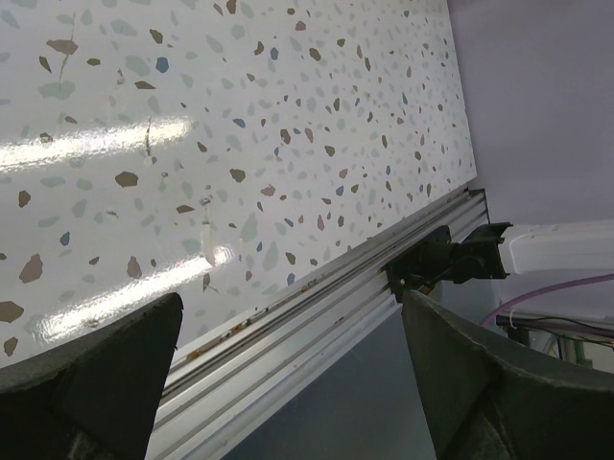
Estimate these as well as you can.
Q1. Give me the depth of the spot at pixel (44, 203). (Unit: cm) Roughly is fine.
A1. About 29 cm.

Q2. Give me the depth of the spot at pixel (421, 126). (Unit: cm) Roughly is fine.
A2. About 68 cm.

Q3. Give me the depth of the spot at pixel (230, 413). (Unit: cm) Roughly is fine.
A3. About 40 cm.

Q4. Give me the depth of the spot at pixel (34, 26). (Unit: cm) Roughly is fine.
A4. About 29 cm.

